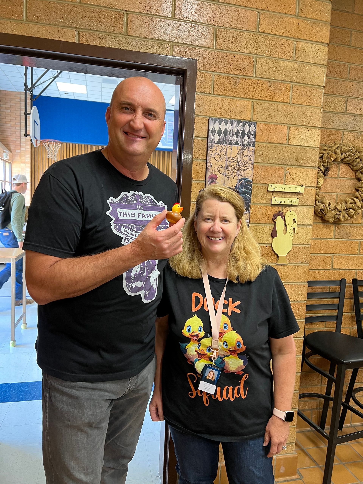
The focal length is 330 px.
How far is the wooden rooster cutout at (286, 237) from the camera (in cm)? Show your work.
Endpoints: (287, 211), (282, 264)
Physical span ≈ 31.2 cm
Span in the image = √((287 − 282)² + (264 − 211)²) = 53 px
Distance from the camera = focal length × physical span / span in the image = 330 × 31.2 / 53 = 194.3 cm
